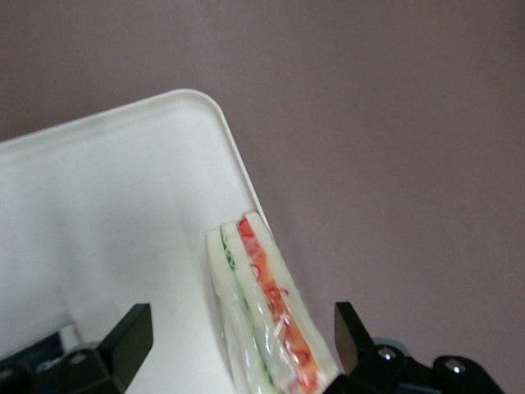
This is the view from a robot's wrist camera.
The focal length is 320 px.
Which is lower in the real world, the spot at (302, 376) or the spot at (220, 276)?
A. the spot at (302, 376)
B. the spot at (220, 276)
B. the spot at (220, 276)
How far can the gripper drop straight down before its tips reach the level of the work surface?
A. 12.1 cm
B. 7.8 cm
A. 12.1 cm
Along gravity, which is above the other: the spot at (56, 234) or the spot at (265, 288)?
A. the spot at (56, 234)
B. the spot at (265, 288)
B. the spot at (265, 288)
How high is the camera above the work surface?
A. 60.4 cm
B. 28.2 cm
B. 28.2 cm
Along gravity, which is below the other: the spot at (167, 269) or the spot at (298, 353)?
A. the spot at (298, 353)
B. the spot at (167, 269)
B. the spot at (167, 269)
